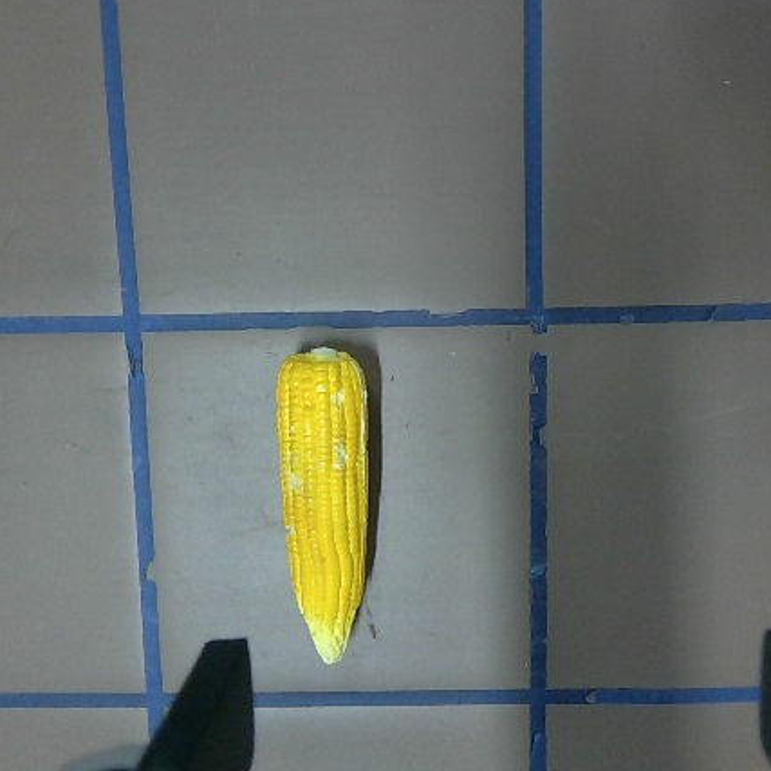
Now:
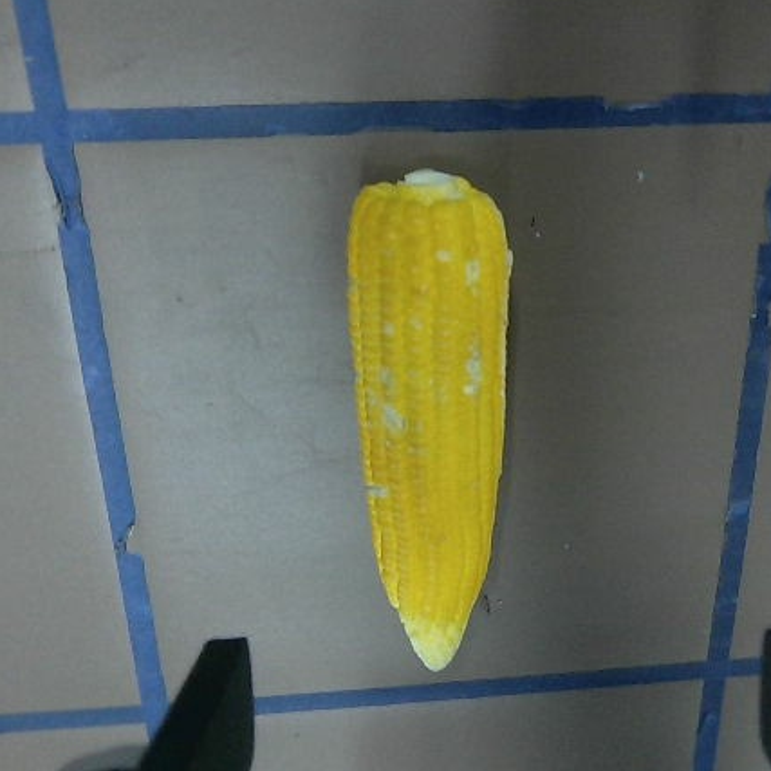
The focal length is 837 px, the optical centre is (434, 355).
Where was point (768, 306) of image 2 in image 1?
[539, 432]
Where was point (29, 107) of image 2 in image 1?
[120, 313]
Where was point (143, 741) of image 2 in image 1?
[144, 722]
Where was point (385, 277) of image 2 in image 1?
[292, 401]
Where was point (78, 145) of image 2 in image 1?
[143, 333]
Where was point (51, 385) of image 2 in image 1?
[114, 467]
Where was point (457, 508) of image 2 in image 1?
[335, 541]
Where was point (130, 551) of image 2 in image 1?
[149, 578]
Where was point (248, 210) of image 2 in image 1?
[231, 368]
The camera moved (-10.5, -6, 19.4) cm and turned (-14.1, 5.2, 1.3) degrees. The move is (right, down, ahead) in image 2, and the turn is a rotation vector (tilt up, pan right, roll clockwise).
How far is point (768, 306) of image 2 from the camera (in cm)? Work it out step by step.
In image 1: (539, 432)
Lens distortion: small
Corrected for the turn = (539, 432) rotated by (14.1, -5.2, -1.3) degrees = (462, 223)
Parallax in x = 462 − 768 = -306 px
Pixels from centre = 462 − 434 = 28 px
Depth = (focal length × move right − pixels from centre × move ahead) ÷ parallax = (837 × (-10.5) − 28 × 19.4) ÷ (-306) = (-8788.5 − 543.2) ÷ (-306) = -9331.7 ÷ (-306) = 30.5 cm
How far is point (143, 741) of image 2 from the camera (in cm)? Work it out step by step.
In image 1: (144, 722)
Lens distortion: small
Corrected for the turn = (144, 722) rotated by (14.1, -5.2, -1.3) degrees = (87, 511)
Parallax in y = 511 − 741 = -230 px
Pixels from centre = 511 − 355 = 156 px
Depth = (focal length × move down − pixels from centre × move ahead) ÷ parallax = (837 × (-6) − 156 × 19.4) ÷ (-230) = (-5022 − 3026.4) ÷ (-230) = -8048.4 ÷ (-230) = 35.0 cm
